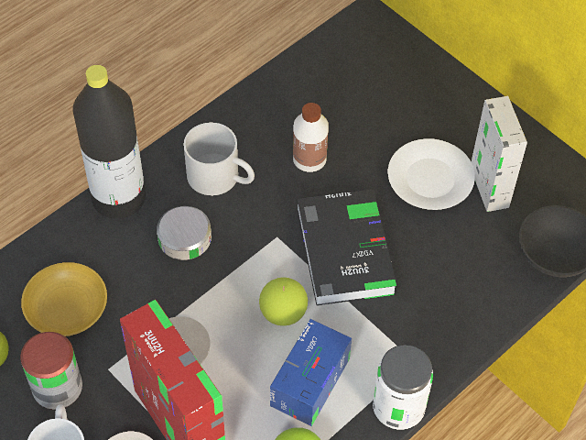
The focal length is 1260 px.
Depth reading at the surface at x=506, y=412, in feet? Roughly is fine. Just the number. 9
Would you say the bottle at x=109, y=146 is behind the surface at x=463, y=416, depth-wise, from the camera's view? Nope
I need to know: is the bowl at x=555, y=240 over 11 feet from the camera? Nope
